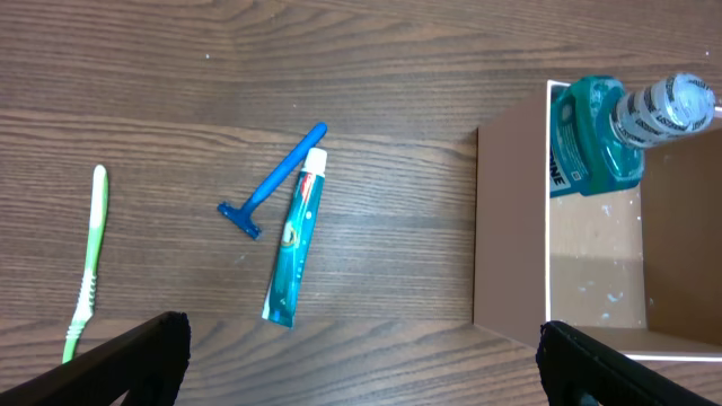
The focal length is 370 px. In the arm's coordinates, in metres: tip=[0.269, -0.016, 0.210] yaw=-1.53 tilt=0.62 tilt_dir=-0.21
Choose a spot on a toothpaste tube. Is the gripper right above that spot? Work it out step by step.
Toothpaste tube: pixel (282, 297)
Spot straight below the gripper: (314, 281)
Error right in the image ≈ -0.025 m
Error up in the image ≈ -0.011 m
Image right, in the arm's axes = (cos(yaw), sin(yaw)) = (cos(-1.53), sin(-1.53)) = (0.041, -0.999)
Image up, in the arm's axes = (-sin(yaw), cos(yaw)) = (0.999, 0.041)
Move = error right · image right + error up · image up = -0.025 · (0.041, -0.999) + (-0.011) · (0.999, 0.041) = (-0.012, 0.025) m
Goal = tip + move = (0.269, -0.016) + (-0.012, 0.025) = (0.257, 0.009) m
Distance to move = √((-0.012)² + 0.025²) = 0.028 m
Lined up (within 0.02 m)? 0.028 ≥ 0.02, so no
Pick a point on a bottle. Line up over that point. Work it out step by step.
Bottle: pixel (610, 123)
Spot straight below the gripper: (314, 281)
Error right in the image ≈ 0.162 m
Error up in the image ≈ 0.098 m
Image right, in the arm's axes = (cos(yaw), sin(yaw)) = (cos(-1.53), sin(-1.53)) = (0.041, -0.999)
Image up, in the arm's axes = (-sin(yaw), cos(yaw)) = (0.999, 0.041)
Move = error right · image right + error up · image up = 0.162 · (0.041, -0.999) + 0.098 · (0.999, 0.041) = (0.105, -0.158) m
Goal = tip + move = (0.269, -0.016) + (0.105, -0.158) = (0.374, -0.174) m
Distance to move = √(0.105² + (-0.158)²) = 0.190 m
Lined up already (within 0.02 m)? 0.190 ≥ 0.02, so no
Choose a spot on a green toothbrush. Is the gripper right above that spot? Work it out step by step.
Green toothbrush: pixel (98, 202)
Spot straight below the gripper: (314, 281)
Error right in the image ≈ -0.170 m
Error up in the image ≈ 0.060 m
Image right, in the arm's axes = (cos(yaw), sin(yaw)) = (cos(-1.53), sin(-1.53)) = (0.041, -0.999)
Image up, in the arm's axes = (-sin(yaw), cos(yaw)) = (0.999, 0.041)
Move = error right · image right + error up · image up = -0.170 · (0.041, -0.999) + 0.060 · (0.999, 0.041) = (0.053, 0.172) m
Goal = tip + move = (0.269, -0.016) + (0.053, 0.172) = (0.322, 0.156) m
Distance to move = √(0.053² + 0.172²) = 0.180 m
Lined up (within 0.02 m)? 0.180 ≥ 0.02, so no
